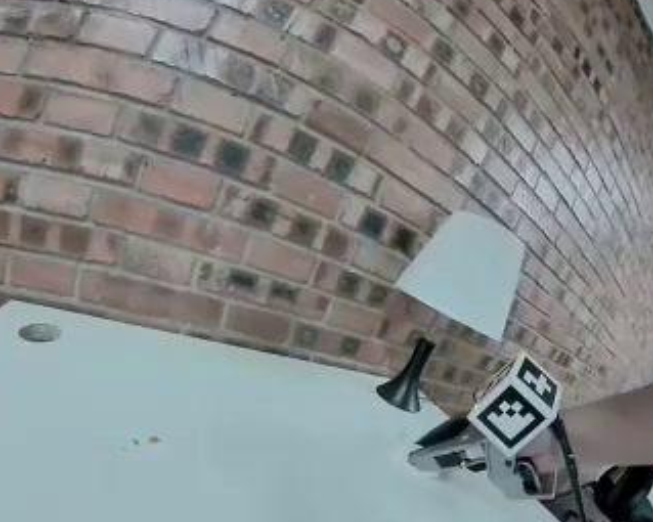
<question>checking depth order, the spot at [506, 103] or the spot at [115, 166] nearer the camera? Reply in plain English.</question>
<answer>It looks like the spot at [115, 166] is nearer.</answer>
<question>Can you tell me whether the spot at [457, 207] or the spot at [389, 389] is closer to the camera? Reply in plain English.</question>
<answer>The spot at [389, 389], it seems.</answer>
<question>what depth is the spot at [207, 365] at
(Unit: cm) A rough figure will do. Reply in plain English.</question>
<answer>About 42 cm.</answer>
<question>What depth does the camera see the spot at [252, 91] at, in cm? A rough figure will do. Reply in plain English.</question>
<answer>Its depth is about 49 cm.</answer>
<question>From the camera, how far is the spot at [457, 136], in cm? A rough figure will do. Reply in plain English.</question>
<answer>62 cm, roughly.</answer>
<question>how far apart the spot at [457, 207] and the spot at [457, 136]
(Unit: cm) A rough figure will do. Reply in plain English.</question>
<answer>It comes to 15 cm.</answer>
